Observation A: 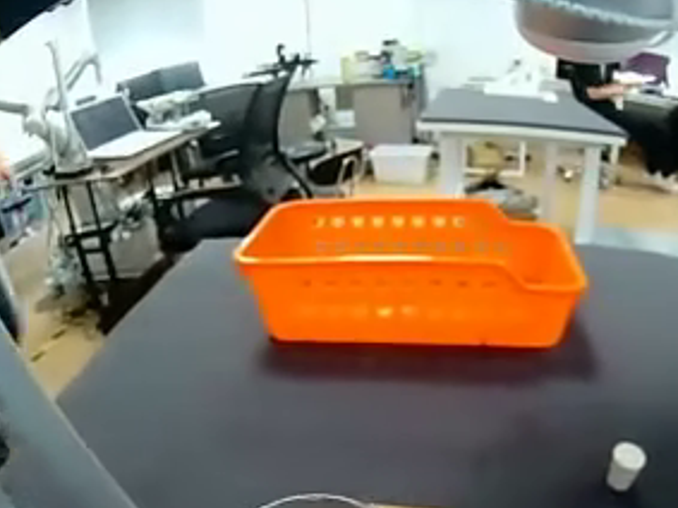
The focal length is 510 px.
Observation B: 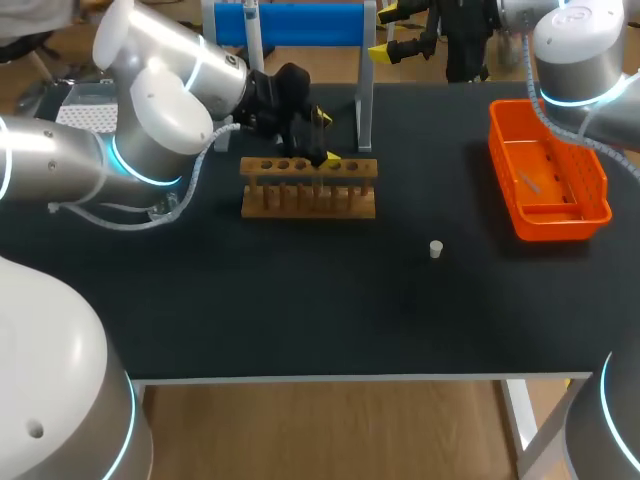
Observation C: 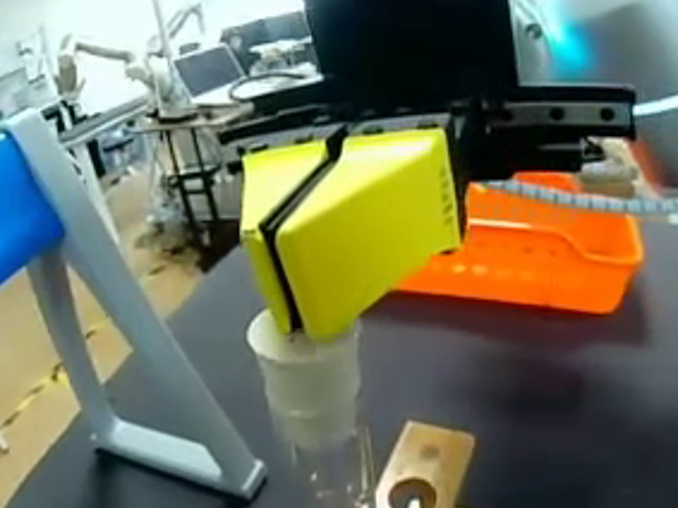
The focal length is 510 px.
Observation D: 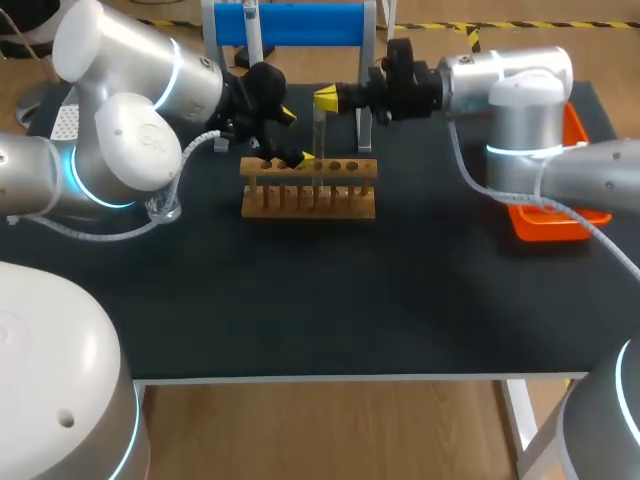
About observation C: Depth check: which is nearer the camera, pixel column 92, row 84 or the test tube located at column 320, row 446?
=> The test tube located at column 320, row 446
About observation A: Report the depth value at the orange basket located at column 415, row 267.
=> 0.392 meters
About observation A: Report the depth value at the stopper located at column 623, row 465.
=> 0.254 meters
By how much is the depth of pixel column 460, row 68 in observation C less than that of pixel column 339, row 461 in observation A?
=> 0.172 meters
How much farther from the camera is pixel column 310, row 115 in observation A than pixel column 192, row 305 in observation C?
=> 3.365 meters
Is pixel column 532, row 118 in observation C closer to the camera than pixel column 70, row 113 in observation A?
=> Yep
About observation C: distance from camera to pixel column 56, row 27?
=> 4.234 meters
